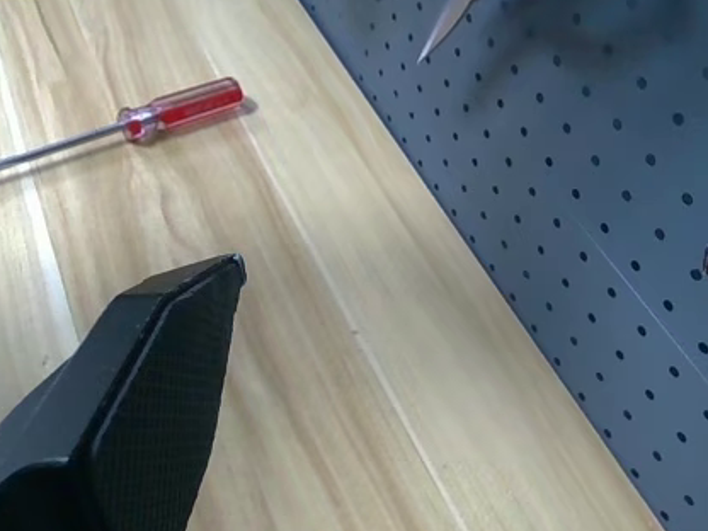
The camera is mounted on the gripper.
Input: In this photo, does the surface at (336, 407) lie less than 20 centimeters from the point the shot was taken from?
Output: No.
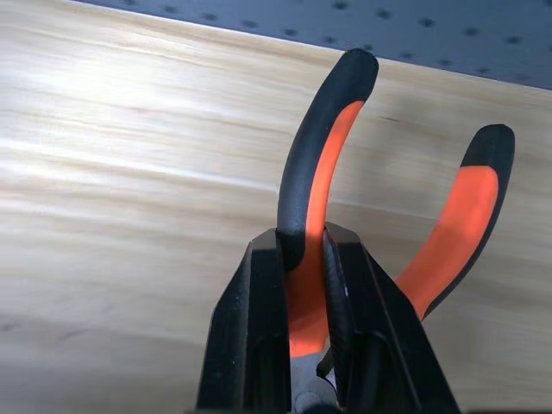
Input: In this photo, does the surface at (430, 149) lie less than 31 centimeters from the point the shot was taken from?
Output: Yes.
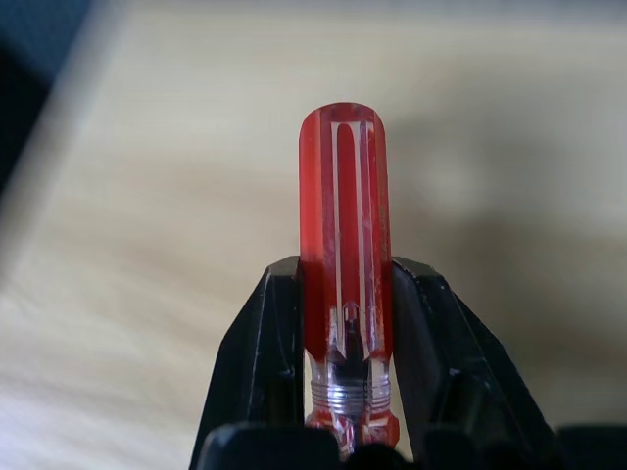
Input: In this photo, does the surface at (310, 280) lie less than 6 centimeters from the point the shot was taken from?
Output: No.
